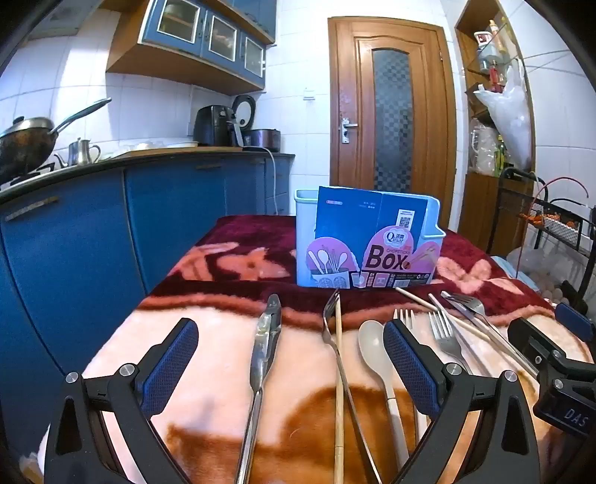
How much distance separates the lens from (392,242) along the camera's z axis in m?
0.233

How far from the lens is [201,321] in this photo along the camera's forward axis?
205 mm

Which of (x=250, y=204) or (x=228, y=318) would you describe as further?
(x=250, y=204)

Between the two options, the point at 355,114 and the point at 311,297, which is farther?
the point at 355,114

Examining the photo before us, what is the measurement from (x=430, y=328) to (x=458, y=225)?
59.83 inches

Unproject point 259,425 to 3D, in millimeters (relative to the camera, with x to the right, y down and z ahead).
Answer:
(-21, 106, 113)

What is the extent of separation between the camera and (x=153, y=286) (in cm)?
63.2

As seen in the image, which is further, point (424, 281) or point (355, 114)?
point (355, 114)

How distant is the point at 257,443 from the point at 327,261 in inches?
7.46

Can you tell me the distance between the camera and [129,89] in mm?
705

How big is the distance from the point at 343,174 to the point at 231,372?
58.57 inches

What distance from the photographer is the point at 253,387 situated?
0.136m

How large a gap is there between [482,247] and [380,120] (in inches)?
38.86

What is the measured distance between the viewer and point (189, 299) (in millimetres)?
237

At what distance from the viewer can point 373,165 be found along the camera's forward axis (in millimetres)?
1363

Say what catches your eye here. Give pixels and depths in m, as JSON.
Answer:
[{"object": "fork", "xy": [327, 336], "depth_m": 0.188}, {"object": "chopstick", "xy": [338, 372], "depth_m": 0.152}]

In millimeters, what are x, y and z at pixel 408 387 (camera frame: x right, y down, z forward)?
(47, 54, 74)

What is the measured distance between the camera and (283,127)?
4.827ft
